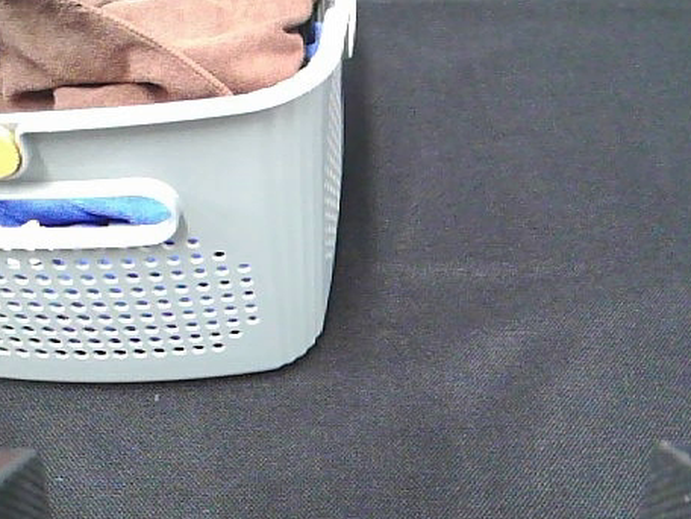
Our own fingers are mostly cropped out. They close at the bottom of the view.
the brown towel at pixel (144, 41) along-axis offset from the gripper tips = 356 millimetres.
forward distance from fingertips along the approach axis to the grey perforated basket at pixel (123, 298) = 234 millimetres.
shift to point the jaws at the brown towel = Left by 110 millimetres / up by 60 millimetres.
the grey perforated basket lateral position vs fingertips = Left by 102 millimetres.
